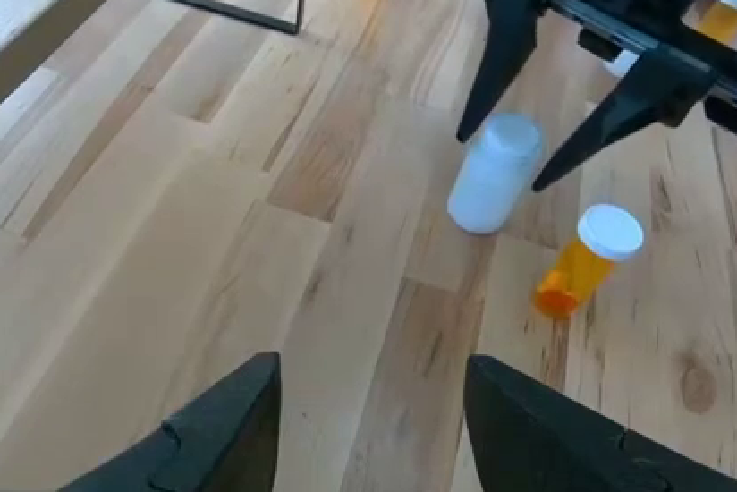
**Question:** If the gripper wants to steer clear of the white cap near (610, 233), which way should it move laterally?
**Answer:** left

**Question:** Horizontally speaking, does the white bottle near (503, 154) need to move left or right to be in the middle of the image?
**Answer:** left

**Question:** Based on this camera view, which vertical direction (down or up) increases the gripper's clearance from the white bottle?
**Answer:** down

